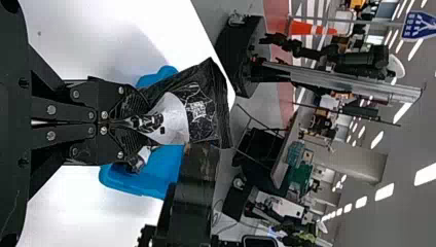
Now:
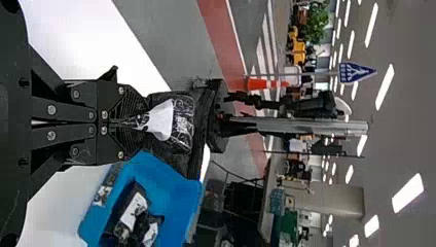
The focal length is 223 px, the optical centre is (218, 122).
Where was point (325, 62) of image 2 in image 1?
[389, 9]
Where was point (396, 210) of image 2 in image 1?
[417, 183]
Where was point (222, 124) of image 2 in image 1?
[254, 67]
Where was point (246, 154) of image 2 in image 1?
[272, 103]
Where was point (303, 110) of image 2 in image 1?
[347, 65]
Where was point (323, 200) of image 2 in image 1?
[341, 159]
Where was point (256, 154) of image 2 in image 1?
[283, 104]
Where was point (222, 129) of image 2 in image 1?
[253, 73]
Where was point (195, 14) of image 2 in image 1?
out of view
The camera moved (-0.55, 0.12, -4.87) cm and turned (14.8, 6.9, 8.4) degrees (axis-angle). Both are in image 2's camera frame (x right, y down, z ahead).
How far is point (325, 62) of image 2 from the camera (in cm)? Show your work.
Same point in image 1: (389, 9)
Lens distortion: small
Corrected for the turn = (389, 9) rotated by (-14.8, -6.9, -8.4) degrees = (325, 62)
Shift in x = 325 − 325 = 0 px, too small to triangulate
Depth by eye ≈ 1010.1 cm
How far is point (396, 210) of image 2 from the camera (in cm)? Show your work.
Same point in image 1: (417, 183)
Lens distortion: small
Corrected for the turn = (417, 183) rotated by (-14.8, -6.9, -8.4) degrees = (398, 212)
Shift in x = 398 − 396 = 2 px, too small to triangulate
Depth by eye ≈ 399.5 cm
